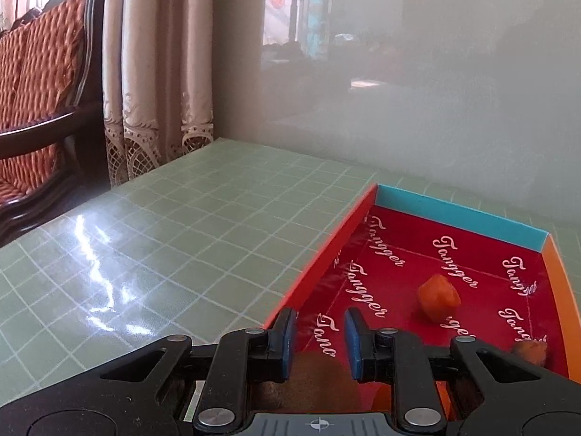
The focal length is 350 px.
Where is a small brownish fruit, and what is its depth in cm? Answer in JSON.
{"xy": [531, 351], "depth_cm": 17.3}
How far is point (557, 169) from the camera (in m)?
0.39
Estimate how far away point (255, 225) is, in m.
0.33
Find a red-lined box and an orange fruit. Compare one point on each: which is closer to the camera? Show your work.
Red-lined box: at (564, 282), depth ≈ 19.3 cm
Orange fruit: at (438, 297), depth ≈ 22.1 cm
Comparison: 19.3 < 22.1
Closer: red-lined box
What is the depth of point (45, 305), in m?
0.20
